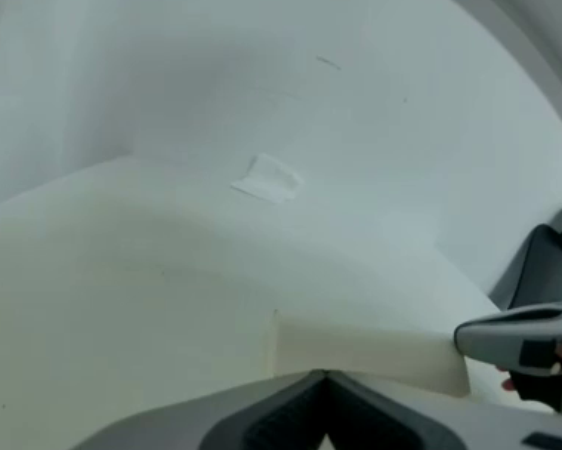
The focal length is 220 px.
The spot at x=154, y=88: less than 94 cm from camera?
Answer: yep
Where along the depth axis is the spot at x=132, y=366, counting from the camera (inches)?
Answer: roughly 4.6 in
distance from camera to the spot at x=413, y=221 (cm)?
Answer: roughly 50.6 cm
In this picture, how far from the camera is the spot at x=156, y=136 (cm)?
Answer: roughly 45.7 cm
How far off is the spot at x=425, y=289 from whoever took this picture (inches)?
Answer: roughly 12.0 in
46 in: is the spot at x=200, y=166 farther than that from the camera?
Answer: nope
